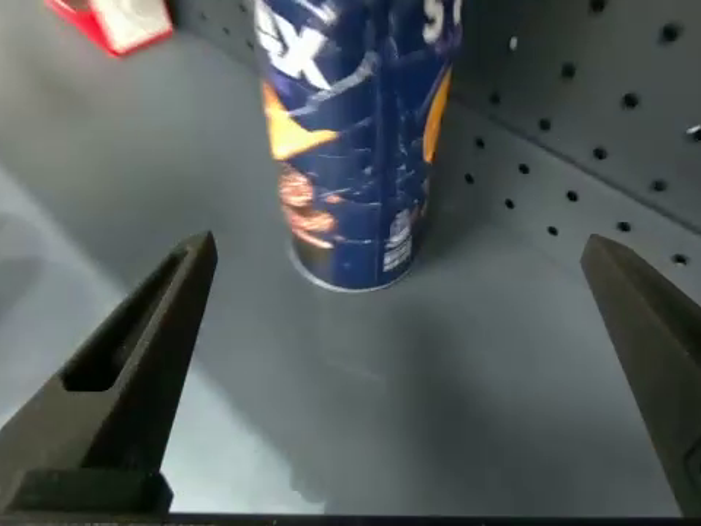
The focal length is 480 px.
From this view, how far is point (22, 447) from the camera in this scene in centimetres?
6.7

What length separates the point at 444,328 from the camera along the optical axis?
23.2cm

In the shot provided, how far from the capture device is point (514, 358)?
0.224 meters

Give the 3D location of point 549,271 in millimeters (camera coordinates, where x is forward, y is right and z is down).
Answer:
(238, 101, 4)

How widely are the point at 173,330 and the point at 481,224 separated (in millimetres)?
191

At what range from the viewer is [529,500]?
0.624ft

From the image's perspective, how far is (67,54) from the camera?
37.3 cm

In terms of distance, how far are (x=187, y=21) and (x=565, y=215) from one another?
11.18 inches

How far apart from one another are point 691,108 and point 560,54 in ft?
0.156

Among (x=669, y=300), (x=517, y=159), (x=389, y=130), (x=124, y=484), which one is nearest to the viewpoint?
(x=124, y=484)

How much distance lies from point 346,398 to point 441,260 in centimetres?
8.9

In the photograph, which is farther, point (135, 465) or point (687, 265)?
point (687, 265)

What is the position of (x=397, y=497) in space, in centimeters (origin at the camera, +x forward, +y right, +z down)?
(19.1, 1.9, 9.4)

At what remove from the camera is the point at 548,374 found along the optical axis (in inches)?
8.65

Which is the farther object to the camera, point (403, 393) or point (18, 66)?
point (18, 66)

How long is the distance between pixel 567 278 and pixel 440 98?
128 mm

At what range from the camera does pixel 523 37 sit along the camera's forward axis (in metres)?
0.176

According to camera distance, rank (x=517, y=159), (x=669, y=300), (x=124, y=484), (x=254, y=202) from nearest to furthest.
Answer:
(x=124, y=484), (x=669, y=300), (x=517, y=159), (x=254, y=202)

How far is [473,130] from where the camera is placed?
219mm

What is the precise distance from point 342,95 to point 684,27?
0.348 feet

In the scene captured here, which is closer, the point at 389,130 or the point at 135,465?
the point at 135,465

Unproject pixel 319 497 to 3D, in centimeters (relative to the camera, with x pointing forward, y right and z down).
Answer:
(19.1, -1.2, 9.3)

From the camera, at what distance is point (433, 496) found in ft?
0.628
